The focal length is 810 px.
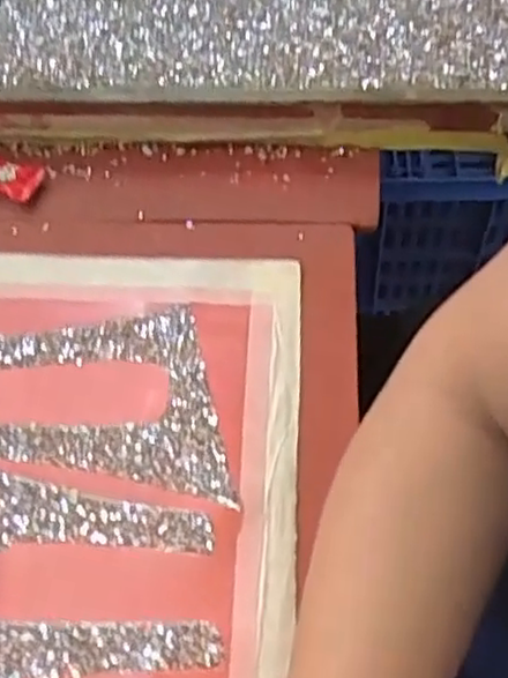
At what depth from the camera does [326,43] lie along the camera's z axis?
0.53m

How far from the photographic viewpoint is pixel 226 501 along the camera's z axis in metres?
0.41

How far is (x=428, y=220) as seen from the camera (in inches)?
36.35

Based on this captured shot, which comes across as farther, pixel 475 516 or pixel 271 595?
pixel 271 595

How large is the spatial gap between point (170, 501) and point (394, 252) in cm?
62.1

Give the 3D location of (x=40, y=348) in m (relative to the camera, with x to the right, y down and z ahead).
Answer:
(-0.119, 0.005, 0.458)

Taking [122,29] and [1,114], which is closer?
[1,114]

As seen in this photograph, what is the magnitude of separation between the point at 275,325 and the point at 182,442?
8.4 centimetres

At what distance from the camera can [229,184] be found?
0.50 meters

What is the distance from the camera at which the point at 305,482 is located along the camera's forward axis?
41.8cm

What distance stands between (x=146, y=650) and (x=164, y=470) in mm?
84

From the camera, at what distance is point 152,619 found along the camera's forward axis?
1.285 ft

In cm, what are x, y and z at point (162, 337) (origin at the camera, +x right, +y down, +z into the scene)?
(-5.1, -0.1, 45.6)

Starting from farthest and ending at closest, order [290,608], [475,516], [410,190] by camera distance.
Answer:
[410,190]
[290,608]
[475,516]

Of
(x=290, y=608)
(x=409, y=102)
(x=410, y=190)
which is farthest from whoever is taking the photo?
(x=410, y=190)

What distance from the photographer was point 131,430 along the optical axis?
433 mm

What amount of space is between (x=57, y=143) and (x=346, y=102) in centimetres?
18.9

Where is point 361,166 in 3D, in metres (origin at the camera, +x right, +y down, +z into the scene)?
(0.069, -0.109, 0.508)

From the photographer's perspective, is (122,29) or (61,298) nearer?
(61,298)

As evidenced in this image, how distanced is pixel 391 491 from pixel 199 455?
129mm

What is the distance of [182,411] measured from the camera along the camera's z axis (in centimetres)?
43.5

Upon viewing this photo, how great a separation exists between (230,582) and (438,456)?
0.13 m

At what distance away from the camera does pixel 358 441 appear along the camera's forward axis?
33.7 cm
